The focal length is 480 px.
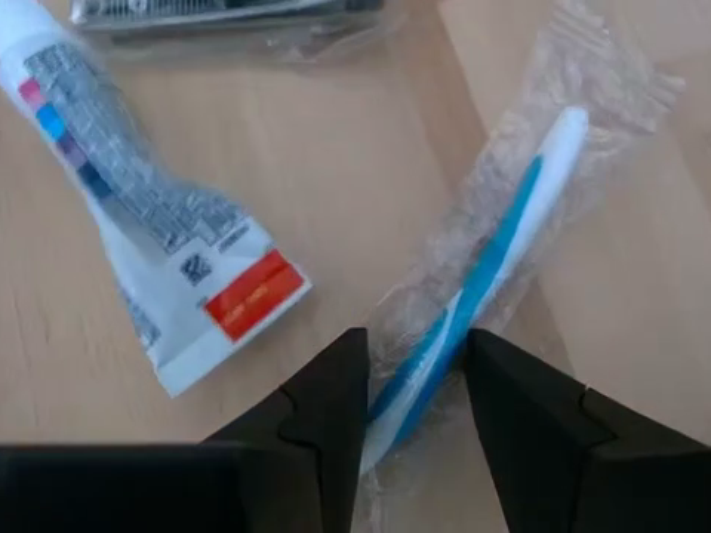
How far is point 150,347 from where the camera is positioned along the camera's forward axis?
101 mm

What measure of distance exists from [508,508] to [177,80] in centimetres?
12.5

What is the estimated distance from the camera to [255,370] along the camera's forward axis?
113 millimetres

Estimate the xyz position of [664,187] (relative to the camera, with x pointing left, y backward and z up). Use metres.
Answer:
(-0.077, -0.116, 0.020)

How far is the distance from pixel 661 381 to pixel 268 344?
0.303 feet

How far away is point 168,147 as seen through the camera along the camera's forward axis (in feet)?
0.405

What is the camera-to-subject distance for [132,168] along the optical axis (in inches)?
3.88

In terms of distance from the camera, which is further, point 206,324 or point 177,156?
point 177,156

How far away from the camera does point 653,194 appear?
0.380 feet

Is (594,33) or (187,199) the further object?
(594,33)

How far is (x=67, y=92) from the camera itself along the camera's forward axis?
101 mm

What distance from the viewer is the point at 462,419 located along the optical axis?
10.8cm

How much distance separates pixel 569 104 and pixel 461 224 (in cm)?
4.3

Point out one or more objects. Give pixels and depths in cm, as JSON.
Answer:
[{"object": "wrapped blue toothbrush", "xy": [483, 296], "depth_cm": 10.6}, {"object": "small toothpaste tube", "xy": [135, 222], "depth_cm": 9.9}]

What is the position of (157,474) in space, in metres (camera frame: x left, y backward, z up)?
(0.014, -0.035, -0.015)

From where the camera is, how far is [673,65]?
0.399 ft

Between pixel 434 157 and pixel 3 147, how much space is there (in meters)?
0.110
